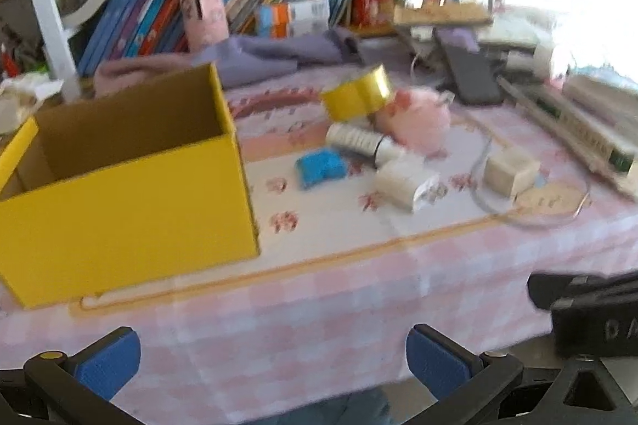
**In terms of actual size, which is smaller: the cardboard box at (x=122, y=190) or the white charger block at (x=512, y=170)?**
The white charger block

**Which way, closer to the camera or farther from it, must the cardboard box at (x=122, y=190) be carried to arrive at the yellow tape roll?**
Farther

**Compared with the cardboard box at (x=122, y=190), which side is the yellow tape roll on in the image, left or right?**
Right

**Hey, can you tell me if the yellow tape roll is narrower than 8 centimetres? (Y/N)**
Y

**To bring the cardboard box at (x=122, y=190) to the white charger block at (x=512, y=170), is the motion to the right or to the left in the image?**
Right

